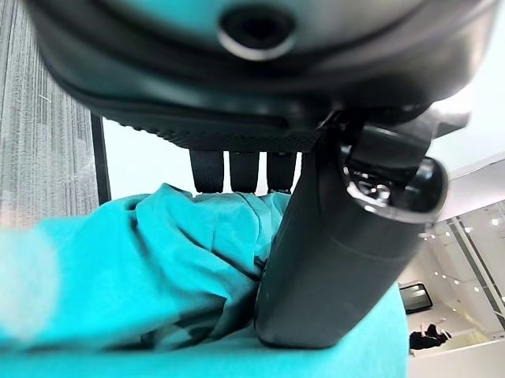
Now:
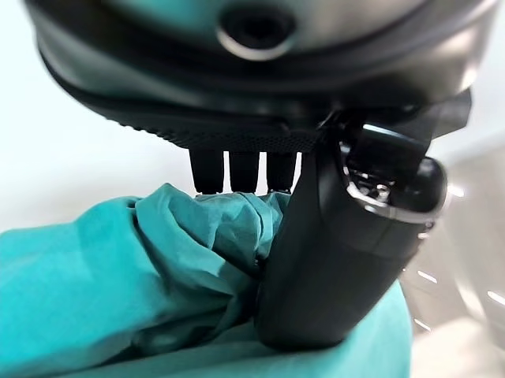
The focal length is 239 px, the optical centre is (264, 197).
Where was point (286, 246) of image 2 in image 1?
on the gripper
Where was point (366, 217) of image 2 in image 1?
on the gripper
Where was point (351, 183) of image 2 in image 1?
on the gripper
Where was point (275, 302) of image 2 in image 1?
on the gripper
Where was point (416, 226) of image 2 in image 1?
on the gripper
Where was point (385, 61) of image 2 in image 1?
on the gripper
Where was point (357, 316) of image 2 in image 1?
on the gripper
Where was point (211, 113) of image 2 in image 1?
on the gripper
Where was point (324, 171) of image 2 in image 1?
on the gripper
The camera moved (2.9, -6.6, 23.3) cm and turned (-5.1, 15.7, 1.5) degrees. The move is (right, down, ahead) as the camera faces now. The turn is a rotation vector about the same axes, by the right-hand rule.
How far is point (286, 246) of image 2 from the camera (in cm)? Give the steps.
In image 1: it moves with the camera, so can't triangulate
Depth by eye ≈ 8.0 cm
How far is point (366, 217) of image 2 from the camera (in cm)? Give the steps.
In image 1: it moves with the camera, so can't triangulate
Depth by eye ≈ 6.0 cm
